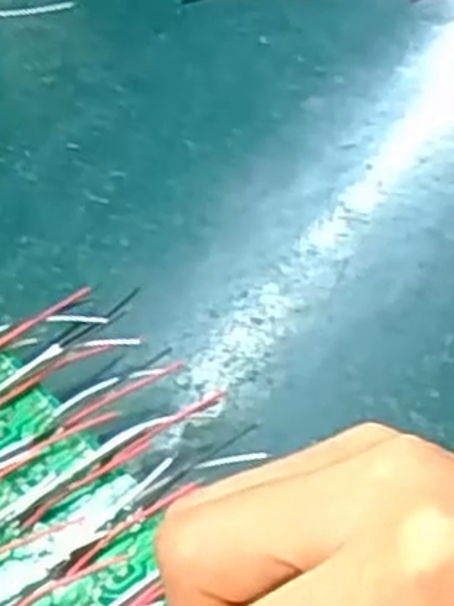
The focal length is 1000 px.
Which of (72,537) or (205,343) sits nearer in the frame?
(72,537)

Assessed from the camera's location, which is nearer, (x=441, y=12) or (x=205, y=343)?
(x=205, y=343)

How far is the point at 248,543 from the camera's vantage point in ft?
0.690

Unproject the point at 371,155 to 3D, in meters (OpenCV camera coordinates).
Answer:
(0.056, -0.058, 0.403)

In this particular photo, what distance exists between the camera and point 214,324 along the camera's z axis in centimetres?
34.0

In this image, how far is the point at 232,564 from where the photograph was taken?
0.211m

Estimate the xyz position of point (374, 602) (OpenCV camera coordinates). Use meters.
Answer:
(0.027, 0.056, 0.190)

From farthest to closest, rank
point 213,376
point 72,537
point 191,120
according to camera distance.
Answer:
point 191,120 > point 213,376 > point 72,537

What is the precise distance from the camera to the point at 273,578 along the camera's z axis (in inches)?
8.28

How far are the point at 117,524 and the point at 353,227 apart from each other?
15.7cm

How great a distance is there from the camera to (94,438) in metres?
0.294

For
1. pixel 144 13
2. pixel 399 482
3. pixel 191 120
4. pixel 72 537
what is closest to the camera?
pixel 399 482

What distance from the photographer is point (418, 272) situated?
367 millimetres

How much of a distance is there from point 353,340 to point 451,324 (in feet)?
0.117

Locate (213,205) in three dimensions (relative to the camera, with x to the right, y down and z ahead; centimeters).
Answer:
(-0.5, -3.6, 37.7)

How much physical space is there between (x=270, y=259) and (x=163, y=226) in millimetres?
41

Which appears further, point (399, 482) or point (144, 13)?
point (144, 13)

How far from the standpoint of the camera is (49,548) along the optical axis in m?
0.268

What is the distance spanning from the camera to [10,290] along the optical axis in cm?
34.0

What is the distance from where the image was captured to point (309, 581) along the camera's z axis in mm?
202

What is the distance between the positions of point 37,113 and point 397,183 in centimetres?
14.6

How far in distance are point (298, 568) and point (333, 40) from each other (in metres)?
0.297

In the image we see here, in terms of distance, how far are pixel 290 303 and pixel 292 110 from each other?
105mm
